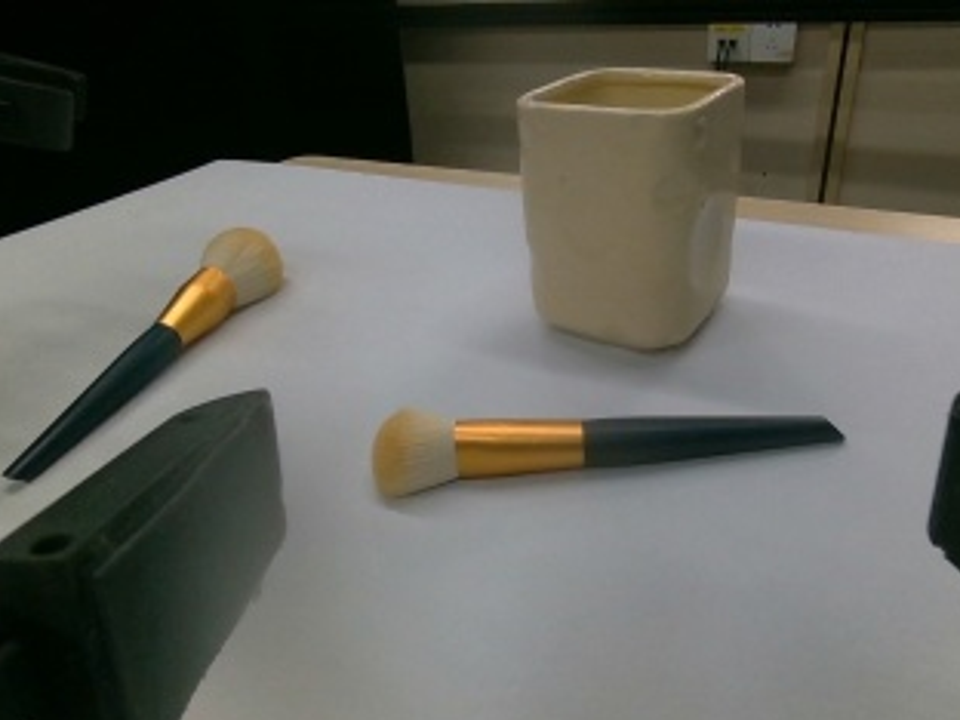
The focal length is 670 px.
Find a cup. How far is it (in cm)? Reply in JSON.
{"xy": [629, 130], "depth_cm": 25.2}
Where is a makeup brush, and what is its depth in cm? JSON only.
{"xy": [238, 278], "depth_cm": 36.6}
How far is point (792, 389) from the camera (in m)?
0.277
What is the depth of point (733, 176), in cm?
29.9
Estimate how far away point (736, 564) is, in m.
0.205
